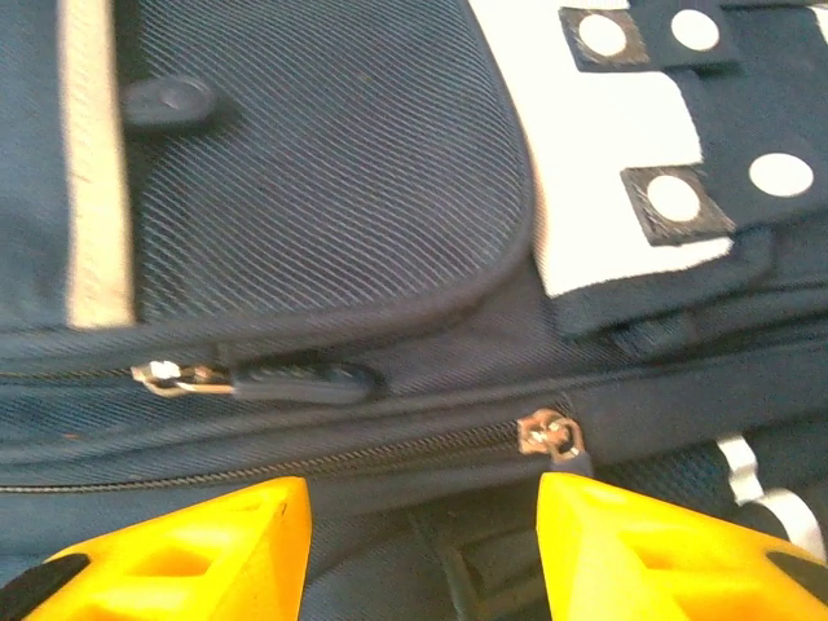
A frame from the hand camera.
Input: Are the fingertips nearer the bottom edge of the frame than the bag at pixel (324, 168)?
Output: yes
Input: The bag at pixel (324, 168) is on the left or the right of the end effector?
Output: left
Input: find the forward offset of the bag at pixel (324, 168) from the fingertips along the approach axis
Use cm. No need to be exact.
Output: 6 centimetres
